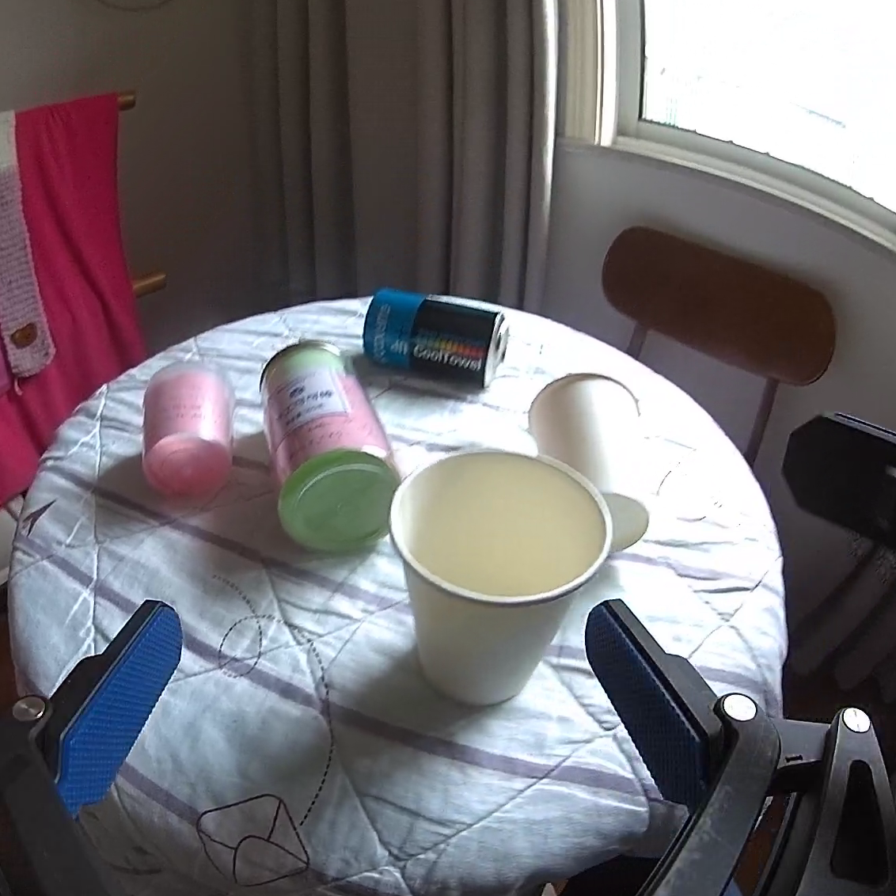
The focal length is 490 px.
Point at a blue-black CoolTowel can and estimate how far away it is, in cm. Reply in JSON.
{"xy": [435, 340], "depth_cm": 36.8}
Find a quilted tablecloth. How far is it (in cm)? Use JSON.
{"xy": [313, 687], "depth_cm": 18.9}
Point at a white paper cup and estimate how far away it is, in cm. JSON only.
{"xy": [499, 580], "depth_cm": 19.2}
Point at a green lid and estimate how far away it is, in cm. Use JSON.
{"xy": [330, 457], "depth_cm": 21.8}
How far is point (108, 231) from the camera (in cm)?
84.4
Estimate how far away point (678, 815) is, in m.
0.131
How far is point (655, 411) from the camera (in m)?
0.355
